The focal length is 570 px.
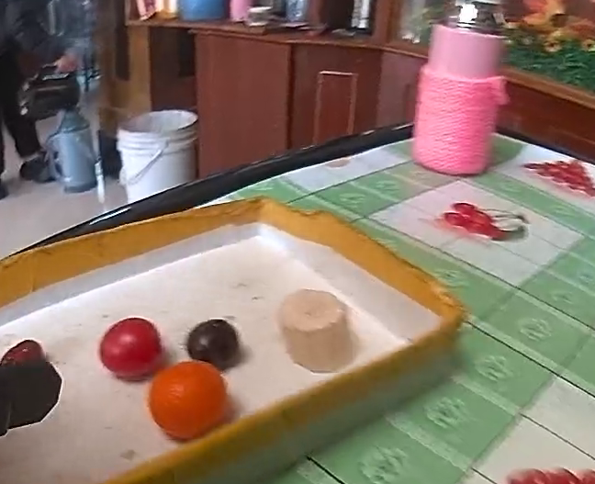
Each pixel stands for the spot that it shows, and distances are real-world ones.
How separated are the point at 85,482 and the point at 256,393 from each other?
0.09 metres

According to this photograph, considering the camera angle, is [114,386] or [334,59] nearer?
[114,386]

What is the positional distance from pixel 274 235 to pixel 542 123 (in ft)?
3.54

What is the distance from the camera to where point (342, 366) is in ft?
0.93

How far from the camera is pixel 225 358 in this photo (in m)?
0.28

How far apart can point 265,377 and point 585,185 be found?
0.45 meters

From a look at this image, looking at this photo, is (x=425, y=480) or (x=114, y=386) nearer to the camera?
(x=425, y=480)

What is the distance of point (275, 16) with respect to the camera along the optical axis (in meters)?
1.68

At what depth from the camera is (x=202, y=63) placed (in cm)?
175.0

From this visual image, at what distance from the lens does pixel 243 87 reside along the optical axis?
1657 millimetres

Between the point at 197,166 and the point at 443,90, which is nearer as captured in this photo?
the point at 443,90

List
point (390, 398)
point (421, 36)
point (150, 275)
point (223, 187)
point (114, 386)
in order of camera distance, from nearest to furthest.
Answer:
point (390, 398) < point (114, 386) < point (150, 275) < point (223, 187) < point (421, 36)

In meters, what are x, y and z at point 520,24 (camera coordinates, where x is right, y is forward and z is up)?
(0.517, 1.249, 0.566)

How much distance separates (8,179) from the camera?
8.428ft

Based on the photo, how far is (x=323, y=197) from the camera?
0.47 metres

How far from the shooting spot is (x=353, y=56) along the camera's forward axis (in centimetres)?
149.9

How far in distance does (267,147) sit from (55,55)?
1.22m

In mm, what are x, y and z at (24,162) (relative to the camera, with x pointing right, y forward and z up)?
(-1309, 2508, 453)

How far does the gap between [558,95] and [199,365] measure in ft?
3.96

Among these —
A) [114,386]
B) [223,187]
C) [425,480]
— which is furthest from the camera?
[223,187]

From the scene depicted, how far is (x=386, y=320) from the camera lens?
0.31 metres

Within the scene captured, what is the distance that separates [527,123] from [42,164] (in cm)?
211.5

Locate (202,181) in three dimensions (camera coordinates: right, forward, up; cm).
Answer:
(-8.0, 47.5, 5.3)
